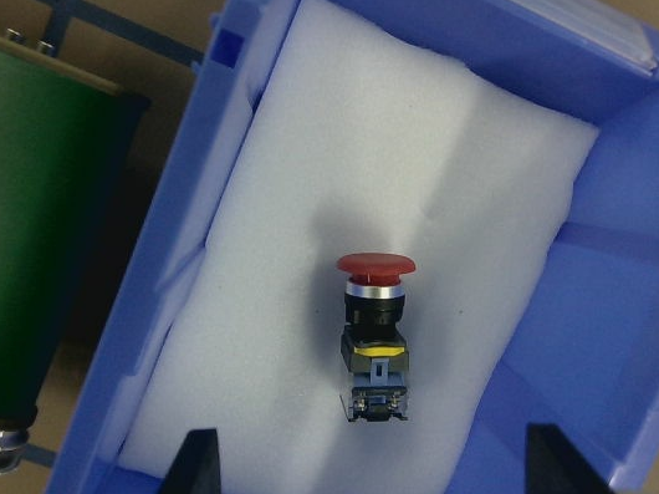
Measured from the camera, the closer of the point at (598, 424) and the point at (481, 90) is the point at (598, 424).
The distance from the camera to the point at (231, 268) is 12.4 inches.
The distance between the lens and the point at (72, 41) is 11.9 inches.
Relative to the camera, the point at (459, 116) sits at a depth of 12.5 inches.
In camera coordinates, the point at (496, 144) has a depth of 12.6 inches.
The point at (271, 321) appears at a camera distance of 12.7 inches.
